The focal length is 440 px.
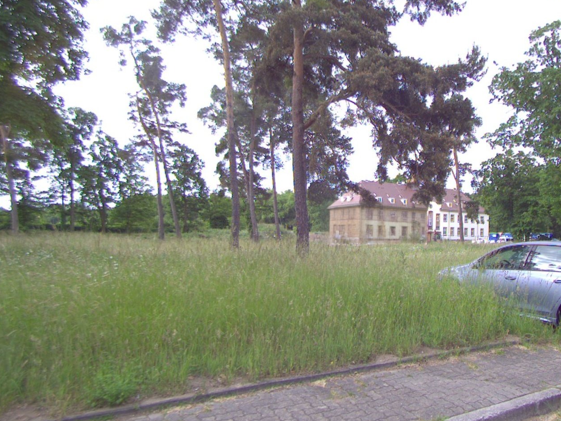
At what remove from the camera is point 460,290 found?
6437 millimetres

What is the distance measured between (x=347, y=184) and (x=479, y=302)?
26.2 feet

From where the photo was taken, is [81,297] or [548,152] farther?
[548,152]

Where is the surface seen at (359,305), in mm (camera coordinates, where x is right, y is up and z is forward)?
(1008, -1158, 5436)

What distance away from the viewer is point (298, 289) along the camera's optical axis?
5480 mm

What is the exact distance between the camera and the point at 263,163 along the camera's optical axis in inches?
2141

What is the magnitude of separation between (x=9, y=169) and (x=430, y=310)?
43.8m

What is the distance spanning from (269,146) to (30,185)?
5672 cm

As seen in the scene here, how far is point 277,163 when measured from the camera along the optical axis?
54726mm

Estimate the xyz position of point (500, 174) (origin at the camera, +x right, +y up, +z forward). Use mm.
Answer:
(38861, 6301, 73703)

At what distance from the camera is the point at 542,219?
226ft

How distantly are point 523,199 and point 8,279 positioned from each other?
275 ft

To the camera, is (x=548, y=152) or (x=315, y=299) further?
(x=548, y=152)

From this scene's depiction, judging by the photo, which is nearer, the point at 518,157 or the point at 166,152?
the point at 166,152

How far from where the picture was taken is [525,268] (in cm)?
633

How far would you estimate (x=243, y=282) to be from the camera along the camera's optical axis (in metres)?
5.30

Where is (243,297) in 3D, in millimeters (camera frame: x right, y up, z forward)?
(-407, -944, 5032)

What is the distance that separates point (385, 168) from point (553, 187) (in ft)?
144

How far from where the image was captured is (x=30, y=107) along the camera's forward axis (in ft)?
55.9

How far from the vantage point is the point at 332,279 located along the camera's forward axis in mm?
5620

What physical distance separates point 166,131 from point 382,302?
161 feet

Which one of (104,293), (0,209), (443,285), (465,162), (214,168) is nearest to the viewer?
(104,293)

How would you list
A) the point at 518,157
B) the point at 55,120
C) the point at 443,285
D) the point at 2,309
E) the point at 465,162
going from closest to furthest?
1. the point at 2,309
2. the point at 443,285
3. the point at 55,120
4. the point at 465,162
5. the point at 518,157
